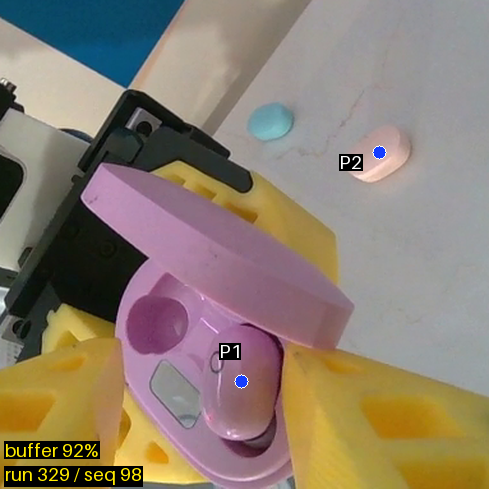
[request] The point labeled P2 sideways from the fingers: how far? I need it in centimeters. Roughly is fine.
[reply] Roughly 16 cm to the right.
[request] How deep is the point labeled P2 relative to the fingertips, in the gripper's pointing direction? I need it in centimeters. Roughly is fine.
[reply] Approximately 35 cm.
